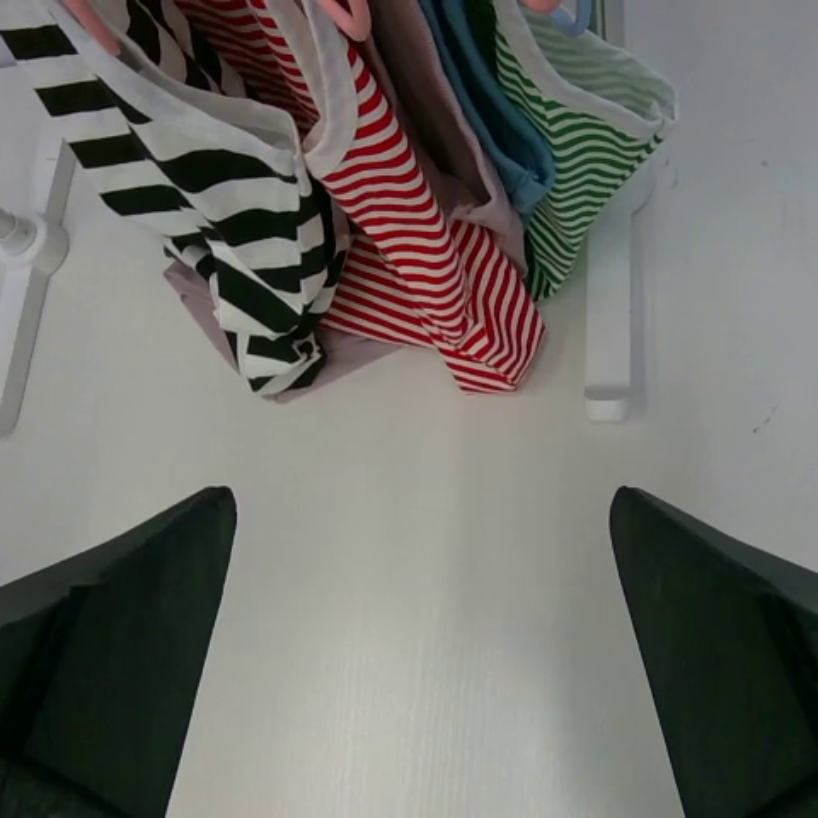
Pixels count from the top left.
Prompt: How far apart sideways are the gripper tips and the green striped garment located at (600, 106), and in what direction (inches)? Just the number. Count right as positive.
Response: 2.9

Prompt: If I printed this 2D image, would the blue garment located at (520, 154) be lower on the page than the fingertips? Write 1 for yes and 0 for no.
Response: 0

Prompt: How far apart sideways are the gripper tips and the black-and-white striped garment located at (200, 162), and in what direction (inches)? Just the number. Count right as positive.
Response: -3.8

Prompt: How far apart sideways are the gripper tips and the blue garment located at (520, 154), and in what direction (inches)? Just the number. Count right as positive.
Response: 1.8

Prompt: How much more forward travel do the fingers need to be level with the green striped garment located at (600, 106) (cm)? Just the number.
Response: 19.4

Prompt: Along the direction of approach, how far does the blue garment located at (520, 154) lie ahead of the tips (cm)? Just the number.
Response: 21.5

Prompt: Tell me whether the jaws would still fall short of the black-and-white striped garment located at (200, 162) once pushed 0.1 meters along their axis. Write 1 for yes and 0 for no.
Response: 1

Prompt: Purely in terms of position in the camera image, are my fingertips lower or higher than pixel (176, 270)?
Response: lower

